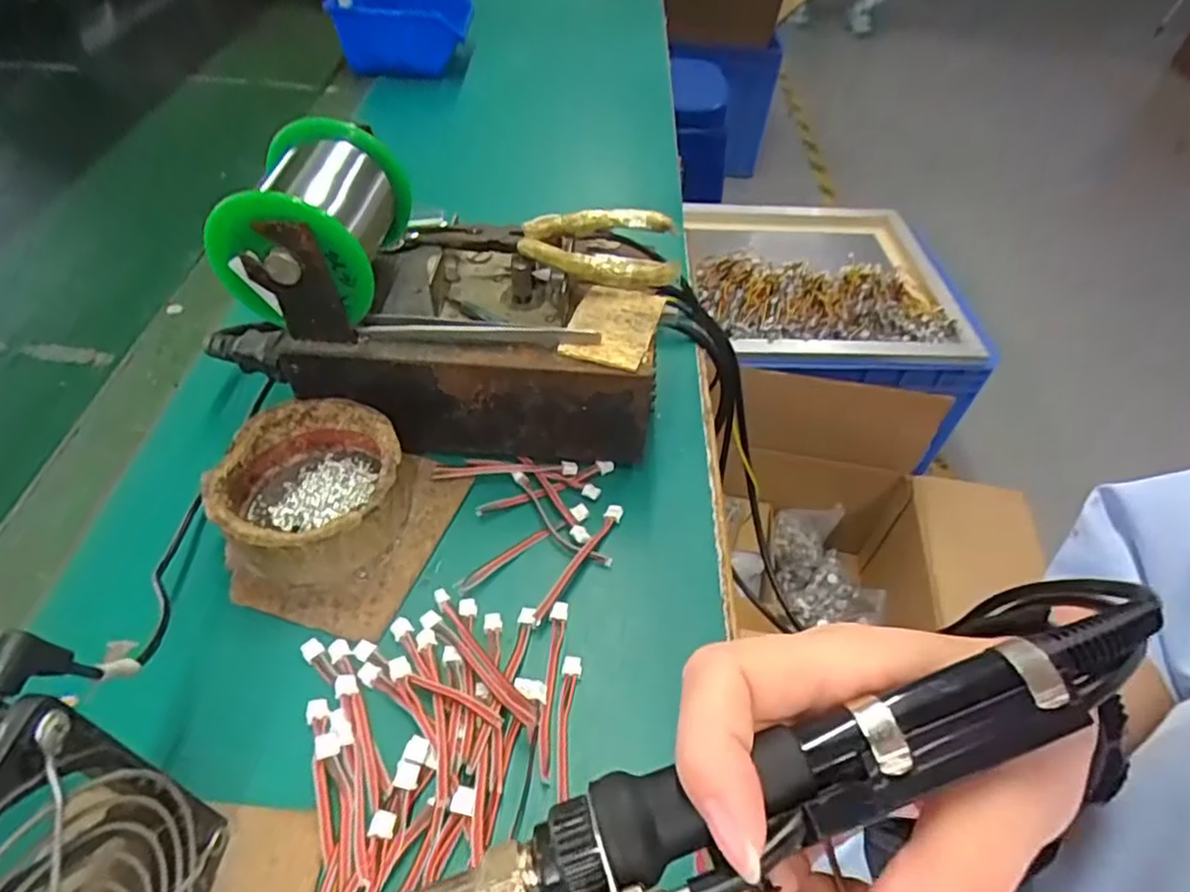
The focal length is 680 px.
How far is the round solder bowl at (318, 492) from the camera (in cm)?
32.3
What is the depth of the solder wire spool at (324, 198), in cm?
32.1
